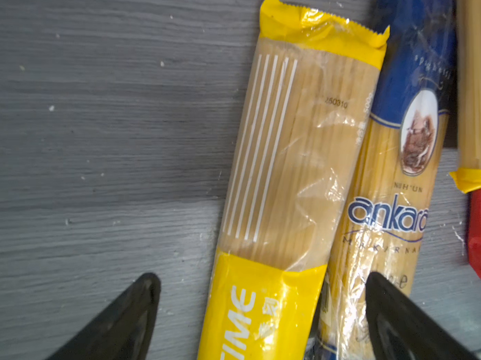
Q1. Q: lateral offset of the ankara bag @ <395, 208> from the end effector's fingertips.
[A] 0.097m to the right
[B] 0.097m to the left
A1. A

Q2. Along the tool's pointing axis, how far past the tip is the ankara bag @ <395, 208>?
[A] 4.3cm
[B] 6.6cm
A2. B

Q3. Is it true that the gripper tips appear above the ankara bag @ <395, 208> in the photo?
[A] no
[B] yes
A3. A

